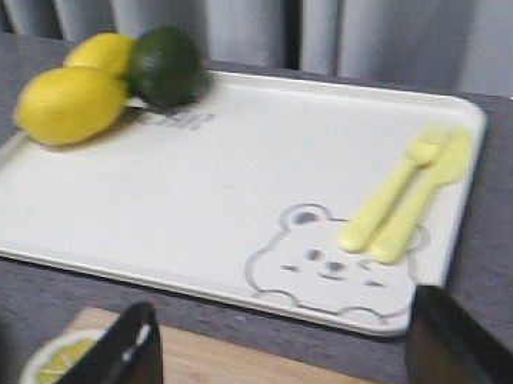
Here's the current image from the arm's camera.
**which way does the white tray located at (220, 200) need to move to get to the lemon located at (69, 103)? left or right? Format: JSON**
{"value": "left"}

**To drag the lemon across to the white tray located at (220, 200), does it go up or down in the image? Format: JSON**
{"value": "down"}

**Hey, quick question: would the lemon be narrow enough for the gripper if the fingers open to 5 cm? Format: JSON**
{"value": false}

